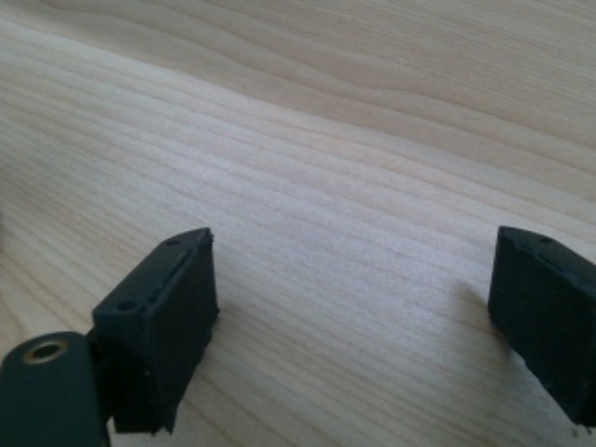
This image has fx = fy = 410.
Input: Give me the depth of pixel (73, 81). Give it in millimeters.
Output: 154 mm
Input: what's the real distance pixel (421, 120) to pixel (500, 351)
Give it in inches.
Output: 3.2 in
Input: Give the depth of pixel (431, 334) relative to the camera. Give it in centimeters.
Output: 10.3 cm
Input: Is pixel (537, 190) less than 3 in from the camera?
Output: no
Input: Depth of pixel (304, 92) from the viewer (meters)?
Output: 0.148 m
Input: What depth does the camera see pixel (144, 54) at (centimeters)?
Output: 16.1 cm
